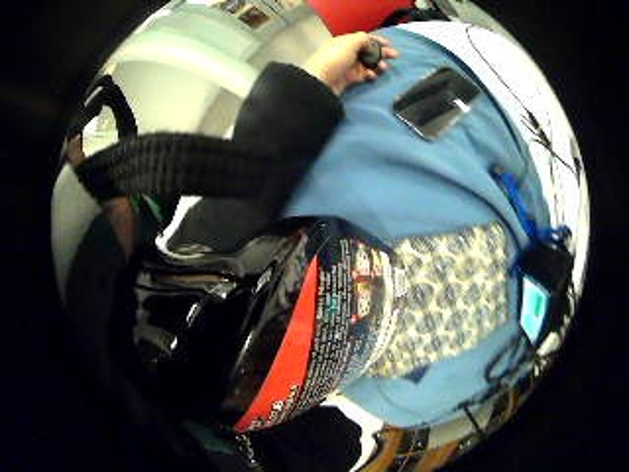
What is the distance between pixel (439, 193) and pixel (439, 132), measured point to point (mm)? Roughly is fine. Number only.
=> 89
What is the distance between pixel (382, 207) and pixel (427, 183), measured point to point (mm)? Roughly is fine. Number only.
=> 64
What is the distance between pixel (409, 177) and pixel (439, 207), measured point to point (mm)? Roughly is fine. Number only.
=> 50
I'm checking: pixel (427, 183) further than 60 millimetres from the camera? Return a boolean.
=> true
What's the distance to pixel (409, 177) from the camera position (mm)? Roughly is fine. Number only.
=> 160
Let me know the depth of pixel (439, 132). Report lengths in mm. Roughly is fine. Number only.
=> 146
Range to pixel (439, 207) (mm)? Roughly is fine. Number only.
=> 148
